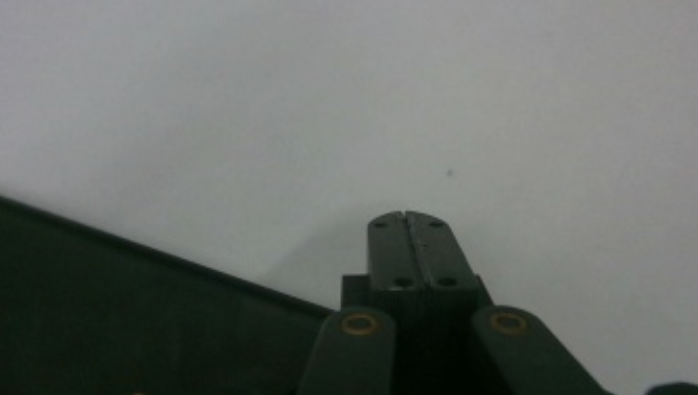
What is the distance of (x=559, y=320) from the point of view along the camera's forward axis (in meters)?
0.106

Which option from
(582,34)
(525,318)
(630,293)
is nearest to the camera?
(525,318)

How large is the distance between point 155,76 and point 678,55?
14.9cm

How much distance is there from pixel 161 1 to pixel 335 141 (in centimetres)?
6.7

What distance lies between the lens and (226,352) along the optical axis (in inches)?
3.47

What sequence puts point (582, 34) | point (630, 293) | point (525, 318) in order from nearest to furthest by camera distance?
point (525, 318), point (630, 293), point (582, 34)

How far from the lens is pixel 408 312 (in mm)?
73

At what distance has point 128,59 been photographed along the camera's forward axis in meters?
0.129

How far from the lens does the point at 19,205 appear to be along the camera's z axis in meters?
0.113

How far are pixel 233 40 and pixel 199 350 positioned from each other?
0.085 meters

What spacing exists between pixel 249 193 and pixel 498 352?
0.075 meters

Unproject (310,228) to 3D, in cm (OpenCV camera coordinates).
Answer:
(-1.0, 0.8, 11.4)

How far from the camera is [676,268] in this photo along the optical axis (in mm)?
110

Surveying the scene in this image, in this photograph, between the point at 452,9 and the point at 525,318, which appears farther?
the point at 452,9

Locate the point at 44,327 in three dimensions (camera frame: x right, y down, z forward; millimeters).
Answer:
(-69, 30, 104)

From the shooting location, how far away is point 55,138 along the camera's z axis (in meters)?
0.121

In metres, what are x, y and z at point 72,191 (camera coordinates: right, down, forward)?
(-0.070, -0.001, 0.117)

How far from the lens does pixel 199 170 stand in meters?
0.119

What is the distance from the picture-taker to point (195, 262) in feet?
0.364

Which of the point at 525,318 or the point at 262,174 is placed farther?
the point at 262,174

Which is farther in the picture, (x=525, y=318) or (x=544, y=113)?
(x=544, y=113)

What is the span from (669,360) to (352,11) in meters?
0.124

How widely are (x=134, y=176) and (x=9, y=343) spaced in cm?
4.7
